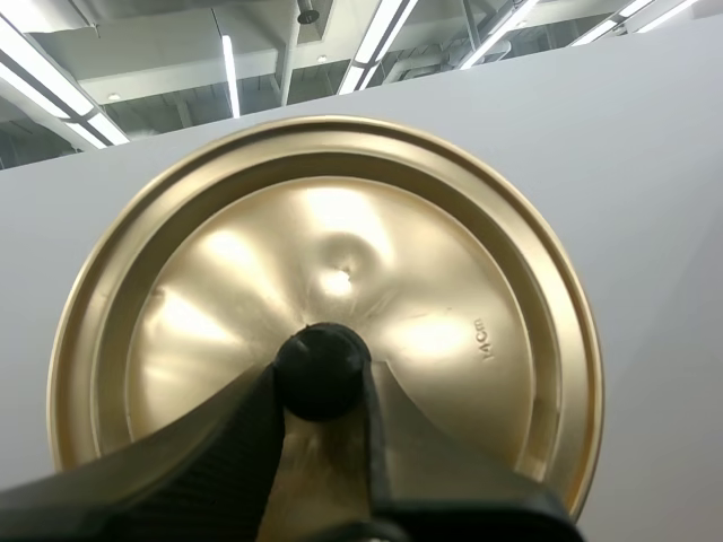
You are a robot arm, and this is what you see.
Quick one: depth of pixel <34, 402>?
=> 0.35 m
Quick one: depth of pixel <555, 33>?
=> 3.61 m
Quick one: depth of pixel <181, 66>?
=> 2.70 m
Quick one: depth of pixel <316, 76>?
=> 3.48 m
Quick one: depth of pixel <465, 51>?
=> 3.44 m
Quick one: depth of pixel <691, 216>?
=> 0.51 m
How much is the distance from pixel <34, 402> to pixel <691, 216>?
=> 0.69 m
